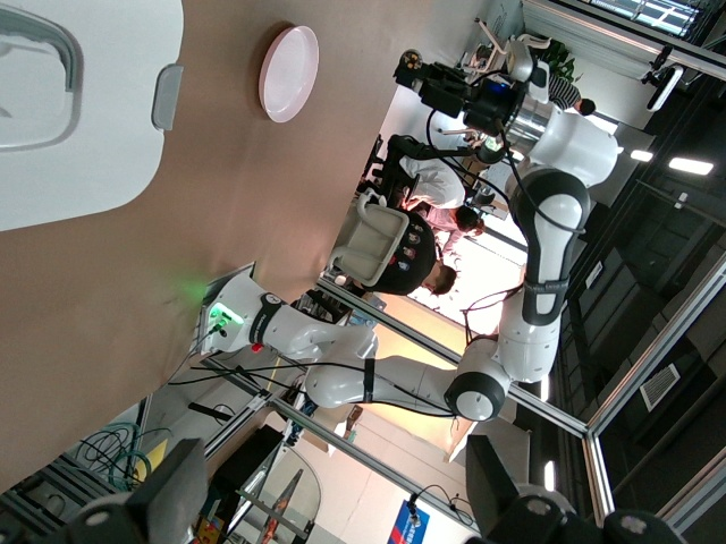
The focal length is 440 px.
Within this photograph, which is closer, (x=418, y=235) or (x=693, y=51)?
(x=693, y=51)

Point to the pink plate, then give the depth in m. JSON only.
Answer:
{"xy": [290, 70], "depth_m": 0.854}

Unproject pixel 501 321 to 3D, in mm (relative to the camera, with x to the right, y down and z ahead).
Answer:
(235, 77, 762)

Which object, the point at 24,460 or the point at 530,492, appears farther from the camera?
the point at 24,460

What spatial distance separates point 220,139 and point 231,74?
0.11 metres

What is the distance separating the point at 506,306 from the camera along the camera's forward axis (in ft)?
2.44

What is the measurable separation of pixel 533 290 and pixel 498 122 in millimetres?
255

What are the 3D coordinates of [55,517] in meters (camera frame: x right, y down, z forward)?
(-1.044, 0.807, 1.462)

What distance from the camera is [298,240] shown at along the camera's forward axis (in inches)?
52.55

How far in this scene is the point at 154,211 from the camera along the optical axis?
2.317 feet

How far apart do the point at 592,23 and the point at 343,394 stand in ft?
3.74

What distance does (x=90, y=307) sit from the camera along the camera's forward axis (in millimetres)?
677

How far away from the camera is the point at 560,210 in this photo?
600mm

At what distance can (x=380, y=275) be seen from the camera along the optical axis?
7.594 feet

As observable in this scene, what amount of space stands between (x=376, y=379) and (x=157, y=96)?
626 millimetres

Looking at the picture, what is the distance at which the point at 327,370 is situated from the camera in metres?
0.90

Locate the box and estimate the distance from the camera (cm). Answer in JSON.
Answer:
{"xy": [68, 113], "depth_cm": 35.3}

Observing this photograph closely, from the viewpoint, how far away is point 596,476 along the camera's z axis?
120.0 centimetres

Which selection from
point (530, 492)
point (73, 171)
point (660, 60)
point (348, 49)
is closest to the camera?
point (530, 492)
